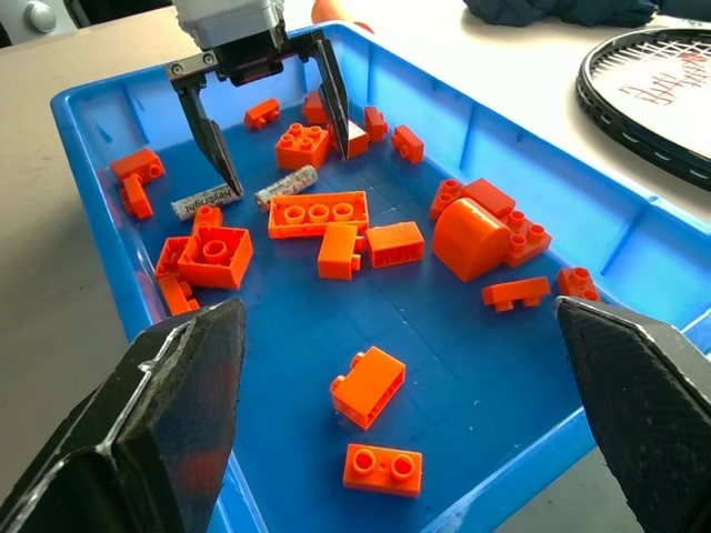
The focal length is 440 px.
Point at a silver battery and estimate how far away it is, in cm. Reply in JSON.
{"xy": [292, 183], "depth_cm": 29.3}
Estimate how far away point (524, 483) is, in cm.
13.3
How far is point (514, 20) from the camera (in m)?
0.49
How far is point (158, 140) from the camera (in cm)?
33.8
